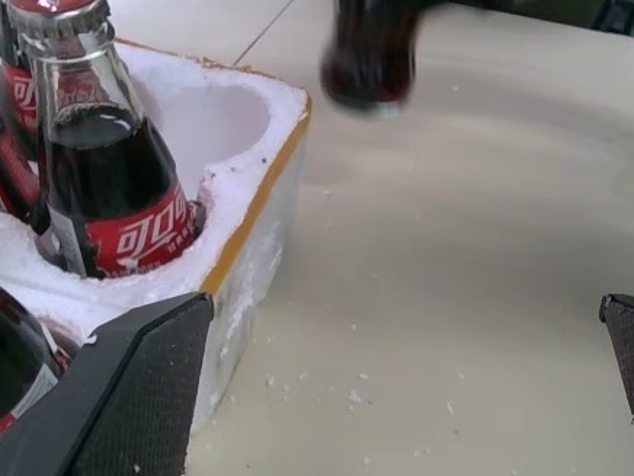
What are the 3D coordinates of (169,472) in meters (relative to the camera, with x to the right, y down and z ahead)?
(-0.021, 0.033, 0.080)

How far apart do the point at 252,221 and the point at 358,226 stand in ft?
0.437

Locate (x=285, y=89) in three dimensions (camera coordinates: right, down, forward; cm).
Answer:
(-1.6, -7.7, 30.5)

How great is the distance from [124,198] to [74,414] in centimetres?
15.9

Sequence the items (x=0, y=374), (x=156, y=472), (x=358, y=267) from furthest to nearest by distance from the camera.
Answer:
(x=358, y=267) → (x=0, y=374) → (x=156, y=472)

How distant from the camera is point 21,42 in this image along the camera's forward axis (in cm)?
18.7

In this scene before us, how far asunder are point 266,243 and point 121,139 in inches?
4.08

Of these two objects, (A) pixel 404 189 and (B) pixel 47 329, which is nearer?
(B) pixel 47 329

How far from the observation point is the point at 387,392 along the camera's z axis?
0.949 feet

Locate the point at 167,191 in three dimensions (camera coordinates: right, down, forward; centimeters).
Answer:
(-5.6, -1.8, 22.4)

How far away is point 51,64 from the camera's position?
7.42 inches

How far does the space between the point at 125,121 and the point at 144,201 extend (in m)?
0.029

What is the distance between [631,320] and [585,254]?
1.016ft

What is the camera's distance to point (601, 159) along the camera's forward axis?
1.497 feet

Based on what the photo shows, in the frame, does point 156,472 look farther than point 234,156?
No

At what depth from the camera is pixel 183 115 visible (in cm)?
30.6

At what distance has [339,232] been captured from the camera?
37.1 cm

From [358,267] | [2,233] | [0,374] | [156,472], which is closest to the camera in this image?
[156,472]

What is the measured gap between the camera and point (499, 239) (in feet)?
1.235

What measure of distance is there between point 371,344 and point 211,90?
159 millimetres

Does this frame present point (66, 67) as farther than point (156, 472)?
Yes

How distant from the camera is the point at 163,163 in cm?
22.3

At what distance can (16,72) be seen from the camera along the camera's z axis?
11.33 inches
